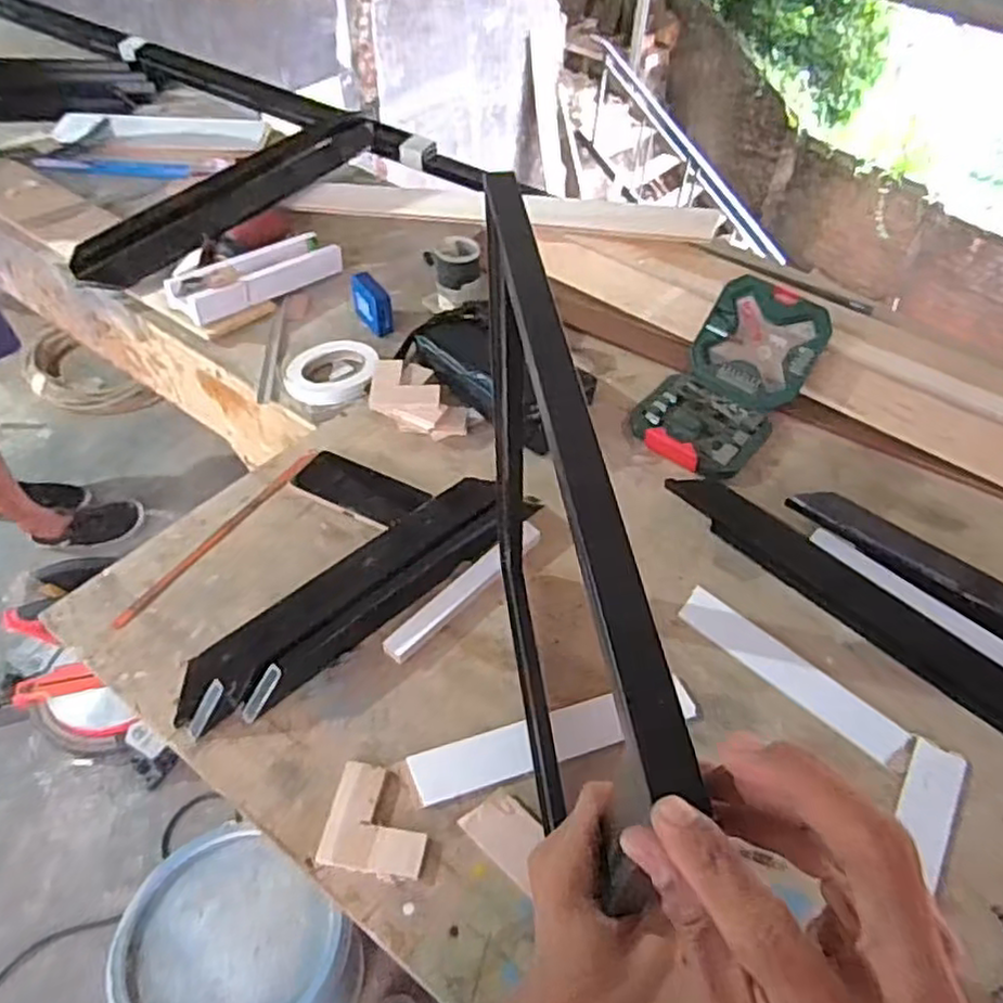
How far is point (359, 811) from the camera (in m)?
0.67
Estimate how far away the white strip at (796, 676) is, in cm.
81.8
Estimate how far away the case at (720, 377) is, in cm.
103.8
